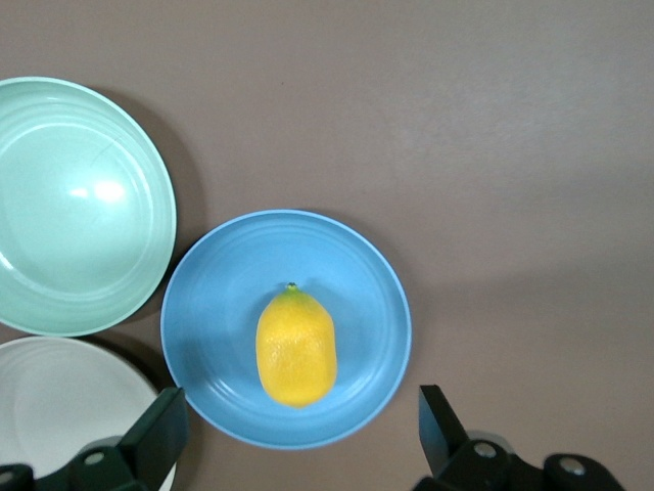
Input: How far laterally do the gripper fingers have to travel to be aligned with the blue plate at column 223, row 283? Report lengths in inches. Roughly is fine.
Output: Left 3 inches.
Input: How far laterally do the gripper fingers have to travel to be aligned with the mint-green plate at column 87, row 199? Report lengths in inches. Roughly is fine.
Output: Left 7 inches.
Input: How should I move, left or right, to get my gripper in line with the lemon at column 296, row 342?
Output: Left.
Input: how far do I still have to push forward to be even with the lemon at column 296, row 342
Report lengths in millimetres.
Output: Approx. 106 millimetres.
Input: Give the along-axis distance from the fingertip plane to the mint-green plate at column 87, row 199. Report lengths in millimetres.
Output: Approx. 167 millimetres.
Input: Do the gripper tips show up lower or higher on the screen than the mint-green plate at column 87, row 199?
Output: Lower.
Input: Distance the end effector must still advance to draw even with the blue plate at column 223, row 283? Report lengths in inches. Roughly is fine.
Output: Approx. 6 inches.
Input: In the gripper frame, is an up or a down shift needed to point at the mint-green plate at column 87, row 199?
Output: Up.
